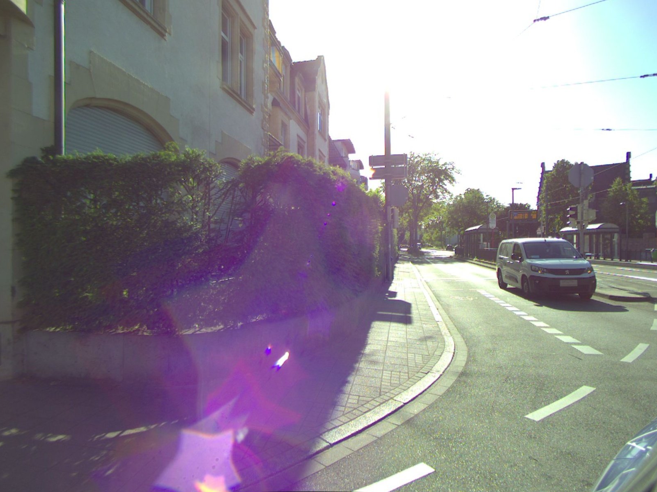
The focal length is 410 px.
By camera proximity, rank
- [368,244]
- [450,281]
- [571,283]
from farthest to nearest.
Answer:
[450,281] → [571,283] → [368,244]

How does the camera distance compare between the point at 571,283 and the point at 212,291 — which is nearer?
the point at 212,291

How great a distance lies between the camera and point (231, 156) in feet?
32.5

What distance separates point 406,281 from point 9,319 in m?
14.4

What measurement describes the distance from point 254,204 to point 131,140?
3163mm

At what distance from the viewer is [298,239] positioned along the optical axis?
199 inches

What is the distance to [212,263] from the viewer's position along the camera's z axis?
424 centimetres

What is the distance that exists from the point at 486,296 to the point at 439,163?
59012mm

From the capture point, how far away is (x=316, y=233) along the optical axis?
5268 mm

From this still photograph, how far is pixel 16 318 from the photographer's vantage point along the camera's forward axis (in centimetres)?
431

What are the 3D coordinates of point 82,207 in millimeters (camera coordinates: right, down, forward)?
(-2550, -386, 4122)

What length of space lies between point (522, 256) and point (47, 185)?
12.8 metres

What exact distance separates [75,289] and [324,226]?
295cm

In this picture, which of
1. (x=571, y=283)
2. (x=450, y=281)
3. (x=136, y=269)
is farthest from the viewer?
(x=450, y=281)

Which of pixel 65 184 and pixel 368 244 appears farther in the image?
pixel 368 244

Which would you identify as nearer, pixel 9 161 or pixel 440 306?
pixel 9 161

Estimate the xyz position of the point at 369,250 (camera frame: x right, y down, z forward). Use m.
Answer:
(0.79, 0.09, 7.95)

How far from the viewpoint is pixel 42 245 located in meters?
4.23

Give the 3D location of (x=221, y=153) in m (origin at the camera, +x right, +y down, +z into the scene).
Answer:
(-2.48, -2.07, 9.30)

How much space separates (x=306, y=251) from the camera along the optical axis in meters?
5.13

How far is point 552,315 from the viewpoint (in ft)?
29.5

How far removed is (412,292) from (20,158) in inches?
424

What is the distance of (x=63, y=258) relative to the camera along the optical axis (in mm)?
4180
